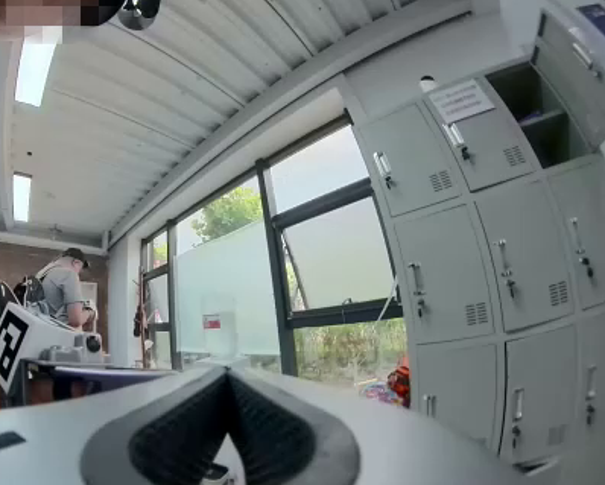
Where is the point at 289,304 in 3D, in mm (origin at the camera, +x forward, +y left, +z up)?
(1826, 93, -500)

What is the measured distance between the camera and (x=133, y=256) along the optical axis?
9.980ft

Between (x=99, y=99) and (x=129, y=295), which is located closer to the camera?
(x=99, y=99)

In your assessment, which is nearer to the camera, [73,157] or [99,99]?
[99,99]

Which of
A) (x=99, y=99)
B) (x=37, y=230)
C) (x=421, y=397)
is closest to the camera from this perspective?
(x=421, y=397)

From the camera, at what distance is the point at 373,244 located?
5.544 feet

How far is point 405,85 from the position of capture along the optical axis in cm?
136.4

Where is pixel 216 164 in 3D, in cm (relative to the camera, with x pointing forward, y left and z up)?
(211.6, 81.7, 78.6)

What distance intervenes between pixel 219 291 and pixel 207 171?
128.4 cm

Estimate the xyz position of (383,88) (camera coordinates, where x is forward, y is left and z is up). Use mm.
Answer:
(1429, -584, 1005)

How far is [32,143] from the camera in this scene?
1.151 m

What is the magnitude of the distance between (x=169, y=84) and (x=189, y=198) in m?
1.372

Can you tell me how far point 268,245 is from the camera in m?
1.959

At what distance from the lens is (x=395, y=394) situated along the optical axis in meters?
1.149

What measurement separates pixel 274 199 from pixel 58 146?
2.258 metres

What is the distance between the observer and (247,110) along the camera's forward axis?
6.064 feet

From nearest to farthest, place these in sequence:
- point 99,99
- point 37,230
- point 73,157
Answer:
point 99,99, point 73,157, point 37,230

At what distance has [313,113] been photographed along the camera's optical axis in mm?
1797

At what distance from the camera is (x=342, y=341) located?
1.640m

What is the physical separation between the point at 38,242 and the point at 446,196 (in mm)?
4878

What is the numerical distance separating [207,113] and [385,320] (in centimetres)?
219.8

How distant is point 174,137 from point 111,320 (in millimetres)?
3275

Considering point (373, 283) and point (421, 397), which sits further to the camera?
point (373, 283)
